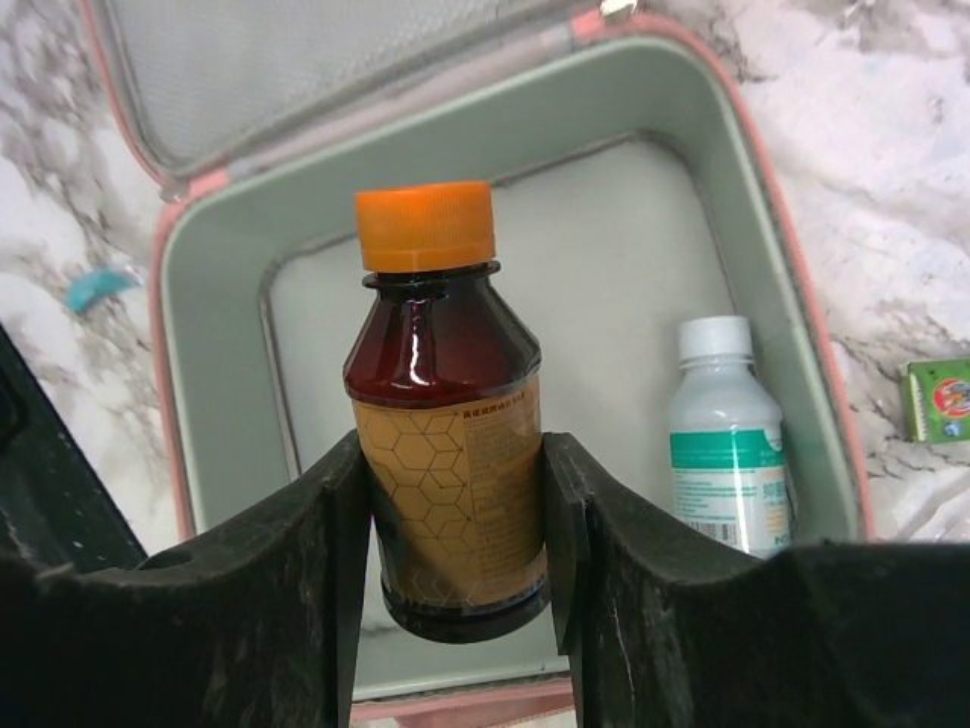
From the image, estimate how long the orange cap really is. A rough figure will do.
26 millimetres

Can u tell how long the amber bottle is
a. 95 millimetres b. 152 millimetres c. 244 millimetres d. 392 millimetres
a

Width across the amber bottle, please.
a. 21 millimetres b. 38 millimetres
b

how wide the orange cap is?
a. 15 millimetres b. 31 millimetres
a

